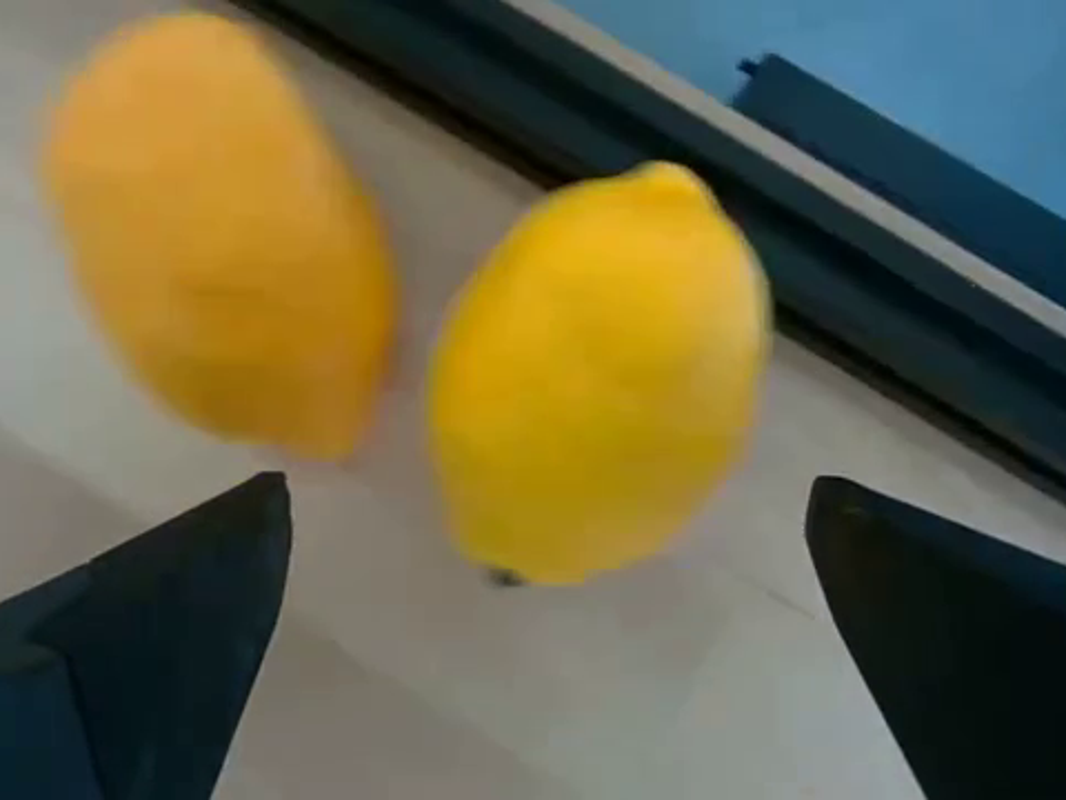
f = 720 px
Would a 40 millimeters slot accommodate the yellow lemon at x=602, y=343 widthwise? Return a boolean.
False

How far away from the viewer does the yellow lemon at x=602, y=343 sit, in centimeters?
About 10.4 centimeters.

